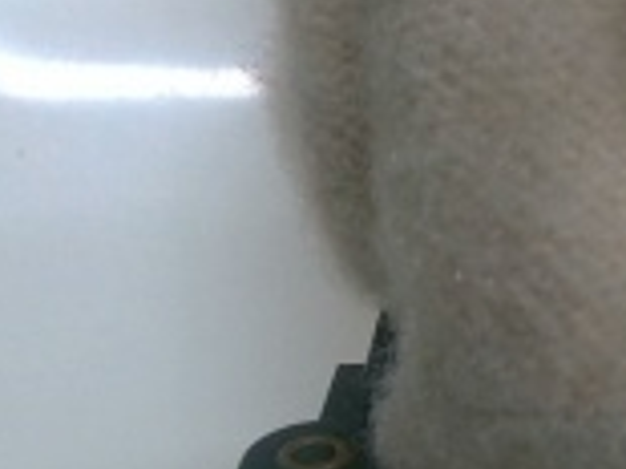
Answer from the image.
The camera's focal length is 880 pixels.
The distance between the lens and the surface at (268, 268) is 17 centimetres.
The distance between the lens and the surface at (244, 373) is 17 centimetres.
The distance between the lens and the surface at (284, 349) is 17 centimetres.
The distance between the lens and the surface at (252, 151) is 18 centimetres.
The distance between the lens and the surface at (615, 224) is 6 centimetres.
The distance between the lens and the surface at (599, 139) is 6 centimetres.
